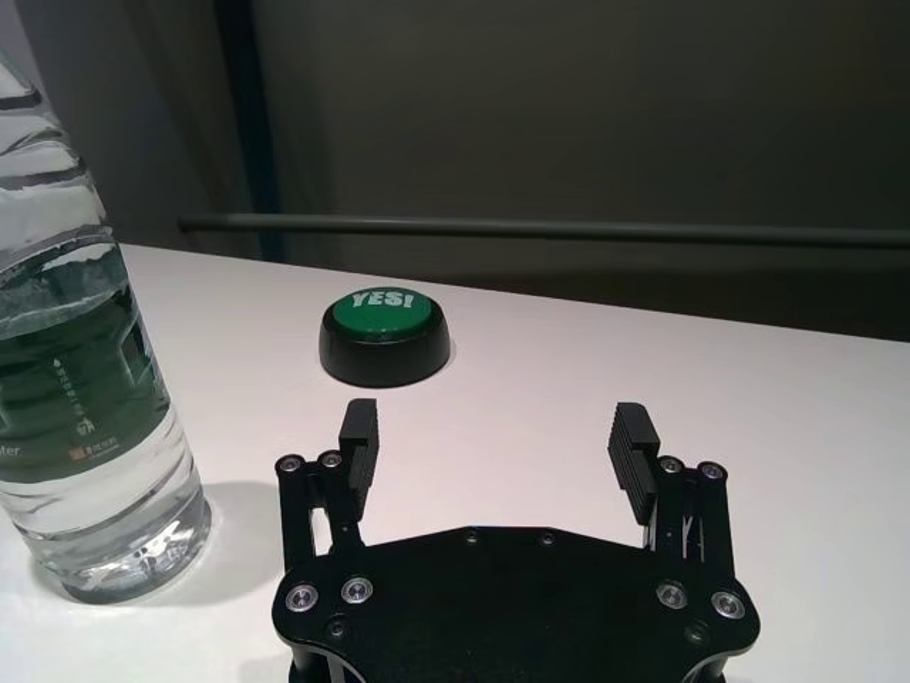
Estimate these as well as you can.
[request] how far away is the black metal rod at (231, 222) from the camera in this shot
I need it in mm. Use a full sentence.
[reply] From where the picture was taken, the black metal rod at (231, 222) is about 774 mm away.
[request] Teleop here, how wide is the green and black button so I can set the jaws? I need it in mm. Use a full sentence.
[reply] To grasp the green and black button, the gripper must open about 83 mm.
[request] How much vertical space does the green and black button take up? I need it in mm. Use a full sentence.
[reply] In this pose, the height of the green and black button is 43 mm.
